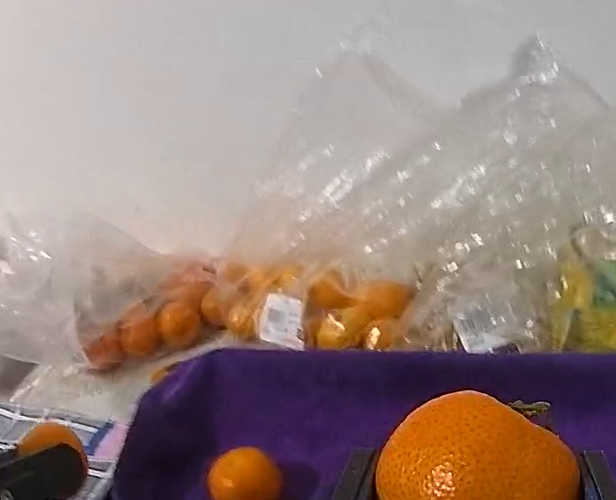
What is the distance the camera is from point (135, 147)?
53.0cm

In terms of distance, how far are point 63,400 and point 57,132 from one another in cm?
29.1

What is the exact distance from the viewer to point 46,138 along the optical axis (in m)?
0.577

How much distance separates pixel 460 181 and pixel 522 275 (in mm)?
80

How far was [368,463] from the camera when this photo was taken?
0.107 m

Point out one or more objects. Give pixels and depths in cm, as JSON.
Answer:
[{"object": "larger orange", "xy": [476, 484], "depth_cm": 8.8}]

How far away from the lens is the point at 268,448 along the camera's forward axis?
1.059 feet

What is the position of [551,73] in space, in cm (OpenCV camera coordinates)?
(16.7, -13.4, 35.3)

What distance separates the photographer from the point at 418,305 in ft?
1.212

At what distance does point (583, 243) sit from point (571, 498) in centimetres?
25.7

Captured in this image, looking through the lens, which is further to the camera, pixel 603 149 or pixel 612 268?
pixel 612 268

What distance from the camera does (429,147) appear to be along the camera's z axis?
37.8 cm

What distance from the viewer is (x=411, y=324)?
0.360m

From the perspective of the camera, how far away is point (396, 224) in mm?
389

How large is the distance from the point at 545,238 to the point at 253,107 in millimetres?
270

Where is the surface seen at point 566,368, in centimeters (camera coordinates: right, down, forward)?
(14.2, 6.5, 27.1)

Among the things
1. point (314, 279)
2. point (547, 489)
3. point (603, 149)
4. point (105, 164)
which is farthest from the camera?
point (105, 164)

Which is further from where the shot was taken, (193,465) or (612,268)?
(193,465)
